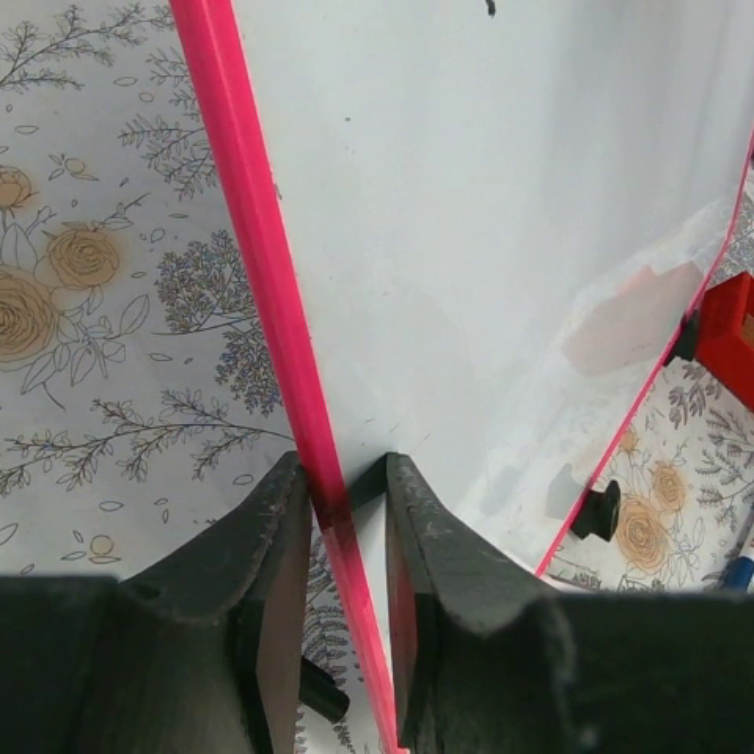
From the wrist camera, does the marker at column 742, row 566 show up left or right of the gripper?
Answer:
Right, no doubt.
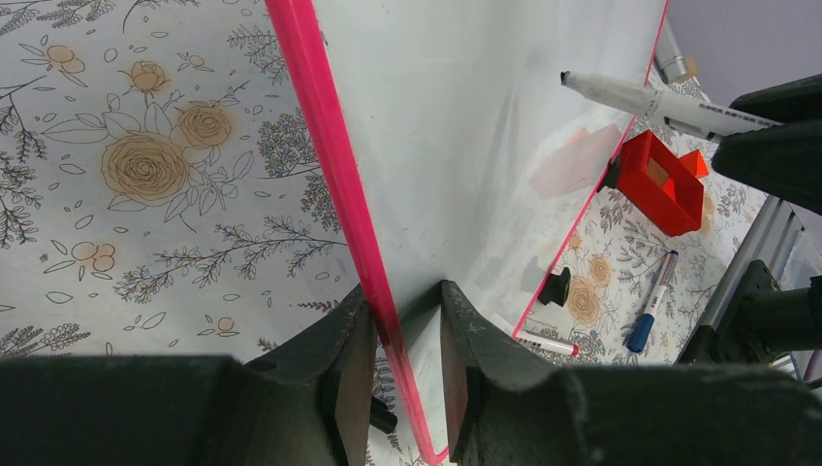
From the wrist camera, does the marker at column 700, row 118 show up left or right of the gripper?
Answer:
Right, no doubt.
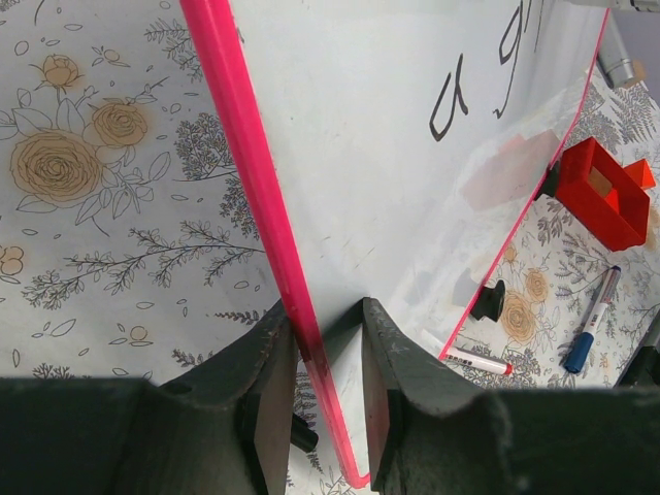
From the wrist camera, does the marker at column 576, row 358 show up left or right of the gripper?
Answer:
Right, no doubt.
